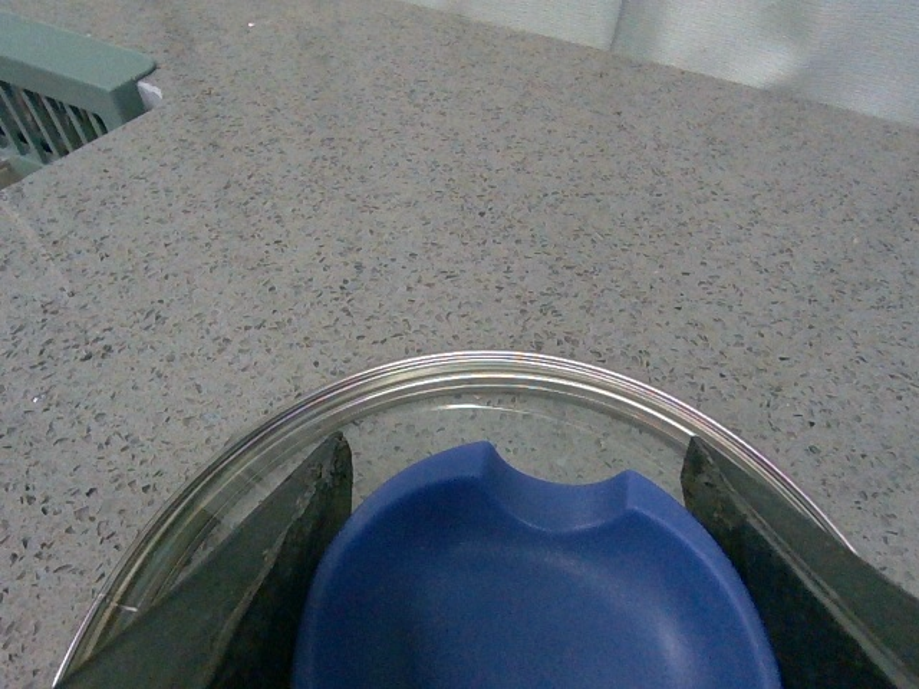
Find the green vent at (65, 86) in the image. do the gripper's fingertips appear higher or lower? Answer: lower
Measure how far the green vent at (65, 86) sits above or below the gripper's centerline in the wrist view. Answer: 42mm up
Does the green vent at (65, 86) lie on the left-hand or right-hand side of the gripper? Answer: left
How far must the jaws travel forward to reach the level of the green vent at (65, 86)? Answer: 220mm
